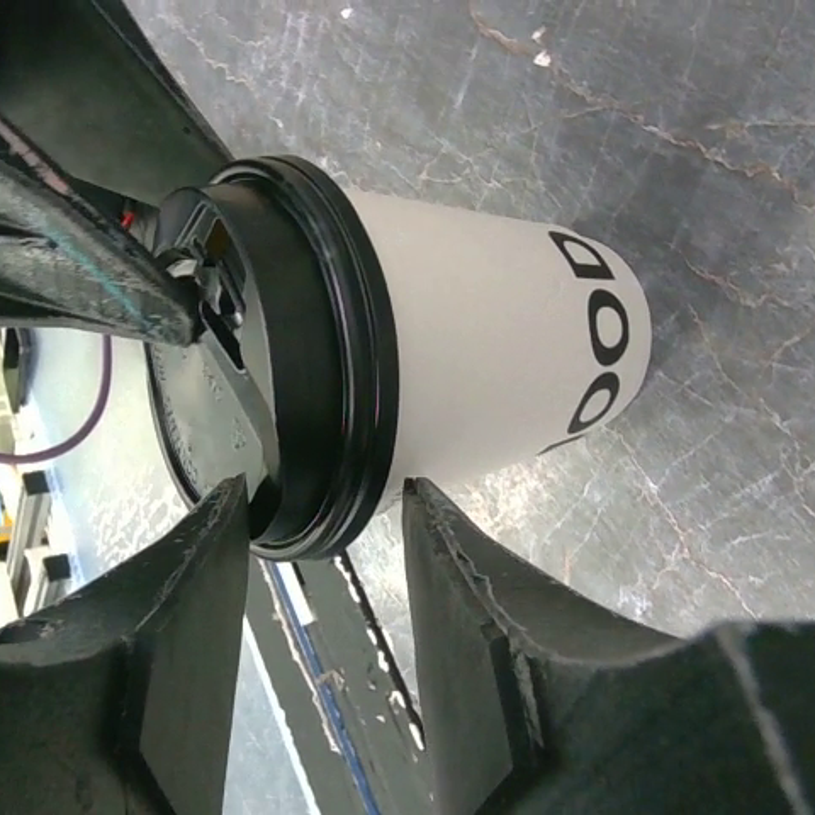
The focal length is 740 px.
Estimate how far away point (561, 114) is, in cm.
21.8
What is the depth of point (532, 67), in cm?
22.4
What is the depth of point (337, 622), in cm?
35.7
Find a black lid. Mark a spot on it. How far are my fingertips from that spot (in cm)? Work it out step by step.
Where the fingertips would meet: pixel (326, 493), depth ≈ 15.0 cm
Black lid: pixel (275, 398), depth ≈ 13.0 cm
Forward = object depth − fingertip depth = 13.0 − 15.0 = -2.0 cm
Right of the fingertips ≈ -0.9 cm
Down from the fingertips ≈ -1.9 cm
Distance = √(forward² + right² + down²) = √((-2.0)² + (-0.9)² + (-1.9)²) = 2.9 cm
